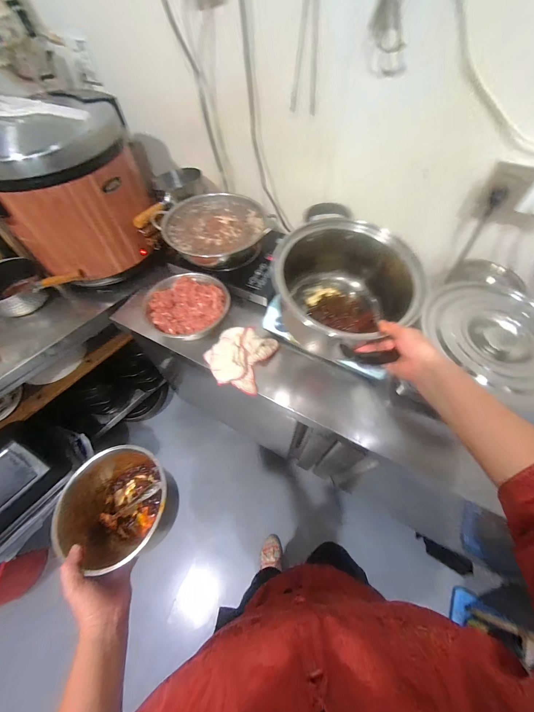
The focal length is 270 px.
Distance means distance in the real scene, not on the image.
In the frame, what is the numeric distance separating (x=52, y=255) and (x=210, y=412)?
2.990ft

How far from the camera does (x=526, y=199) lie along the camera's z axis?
587mm

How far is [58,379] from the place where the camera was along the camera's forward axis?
105.1 cm

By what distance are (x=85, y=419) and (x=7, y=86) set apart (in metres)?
1.08

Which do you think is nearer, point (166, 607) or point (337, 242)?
point (337, 242)

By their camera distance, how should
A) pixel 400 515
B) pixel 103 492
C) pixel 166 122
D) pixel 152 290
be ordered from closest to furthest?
pixel 103 492 → pixel 152 290 → pixel 166 122 → pixel 400 515

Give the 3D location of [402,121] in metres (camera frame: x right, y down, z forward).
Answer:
(0.312, -0.541, 0.613)

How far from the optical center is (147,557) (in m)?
1.08

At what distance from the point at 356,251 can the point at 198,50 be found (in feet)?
2.12

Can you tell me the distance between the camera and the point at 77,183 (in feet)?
2.04

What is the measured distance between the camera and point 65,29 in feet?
2.46

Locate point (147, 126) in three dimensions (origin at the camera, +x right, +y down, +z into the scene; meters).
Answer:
(-0.432, -0.827, 0.960)

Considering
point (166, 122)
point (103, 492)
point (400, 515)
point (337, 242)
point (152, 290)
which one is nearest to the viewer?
point (103, 492)

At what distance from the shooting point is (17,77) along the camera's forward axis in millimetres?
743

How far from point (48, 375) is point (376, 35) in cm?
136.3

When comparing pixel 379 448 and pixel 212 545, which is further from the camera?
pixel 212 545

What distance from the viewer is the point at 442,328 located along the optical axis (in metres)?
0.55

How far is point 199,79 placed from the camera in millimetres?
699

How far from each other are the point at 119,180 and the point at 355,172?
0.62 meters

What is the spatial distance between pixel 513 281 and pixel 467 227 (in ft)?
0.60

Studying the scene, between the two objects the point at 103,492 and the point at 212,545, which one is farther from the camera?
the point at 212,545

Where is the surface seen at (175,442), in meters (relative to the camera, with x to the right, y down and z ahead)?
(-0.476, 0.448, 1.382)

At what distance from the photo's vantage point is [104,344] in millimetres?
1068
